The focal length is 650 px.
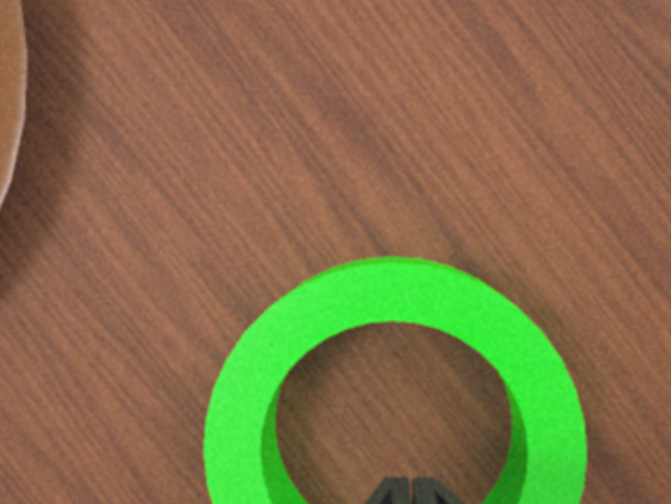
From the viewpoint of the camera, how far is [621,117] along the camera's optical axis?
0.195m

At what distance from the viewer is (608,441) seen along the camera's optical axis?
202 millimetres

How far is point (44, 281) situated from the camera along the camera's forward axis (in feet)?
0.702

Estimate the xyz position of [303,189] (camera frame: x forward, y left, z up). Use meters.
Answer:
(0.205, 0.010, 0.020)

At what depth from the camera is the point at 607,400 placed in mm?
201

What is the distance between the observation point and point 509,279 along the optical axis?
0.660 ft

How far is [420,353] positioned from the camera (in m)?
0.205

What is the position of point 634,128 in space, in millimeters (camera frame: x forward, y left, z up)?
(195, -92, 38)

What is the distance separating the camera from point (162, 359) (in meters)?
0.212

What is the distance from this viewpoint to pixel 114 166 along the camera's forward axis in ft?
0.687

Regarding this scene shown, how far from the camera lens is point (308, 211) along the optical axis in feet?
0.673

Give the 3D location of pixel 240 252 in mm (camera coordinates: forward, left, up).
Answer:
(208, 30, 0)
